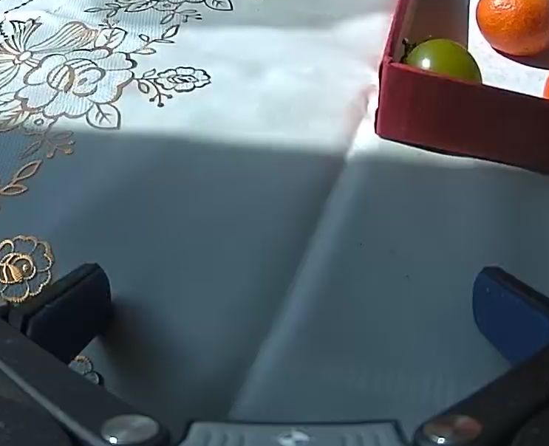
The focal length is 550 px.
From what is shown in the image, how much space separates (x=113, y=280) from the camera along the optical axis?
0.526 ft

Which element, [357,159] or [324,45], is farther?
[324,45]

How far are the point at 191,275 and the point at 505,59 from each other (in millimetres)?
191

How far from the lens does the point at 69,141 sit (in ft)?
0.680

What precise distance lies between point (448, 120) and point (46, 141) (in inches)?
6.16

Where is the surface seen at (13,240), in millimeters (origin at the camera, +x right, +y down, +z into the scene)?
(-87, 8, 170)

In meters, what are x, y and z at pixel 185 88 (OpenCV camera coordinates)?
(-0.039, -0.058, 0.232)

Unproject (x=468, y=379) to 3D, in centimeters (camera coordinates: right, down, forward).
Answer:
(5.1, 4.3, 13.7)

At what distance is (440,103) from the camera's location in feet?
0.613

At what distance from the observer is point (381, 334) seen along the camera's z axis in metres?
0.149

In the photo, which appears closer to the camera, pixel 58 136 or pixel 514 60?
pixel 58 136

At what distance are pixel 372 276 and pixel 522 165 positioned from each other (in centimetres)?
8.0

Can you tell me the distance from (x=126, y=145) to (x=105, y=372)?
9.7 cm

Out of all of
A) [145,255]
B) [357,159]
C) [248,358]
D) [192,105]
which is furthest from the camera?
[192,105]

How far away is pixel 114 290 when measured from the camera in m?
0.158

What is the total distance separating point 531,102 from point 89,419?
0.548ft

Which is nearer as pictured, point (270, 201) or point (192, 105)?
point (270, 201)

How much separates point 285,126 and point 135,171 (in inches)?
2.42

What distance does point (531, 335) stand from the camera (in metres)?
0.105

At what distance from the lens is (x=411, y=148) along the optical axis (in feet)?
0.674

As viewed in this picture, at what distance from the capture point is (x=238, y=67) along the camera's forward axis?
24.4 cm

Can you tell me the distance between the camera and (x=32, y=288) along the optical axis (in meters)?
0.157

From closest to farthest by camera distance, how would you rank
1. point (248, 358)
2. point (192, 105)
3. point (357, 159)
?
point (248, 358) < point (357, 159) < point (192, 105)
